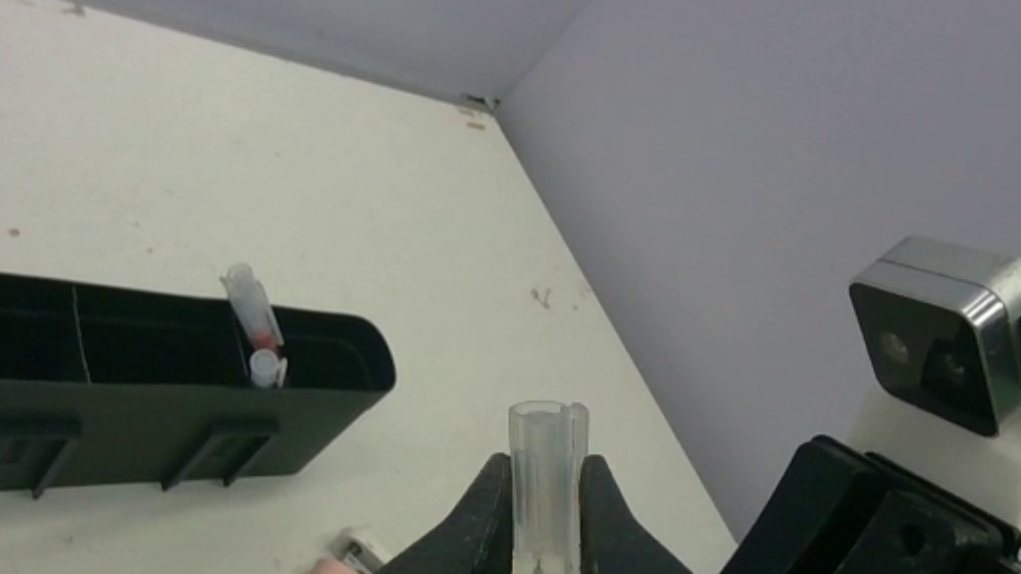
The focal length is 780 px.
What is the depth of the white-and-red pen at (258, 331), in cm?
36.3
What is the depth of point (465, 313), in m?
0.67
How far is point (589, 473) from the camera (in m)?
0.14
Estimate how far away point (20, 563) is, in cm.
34.5
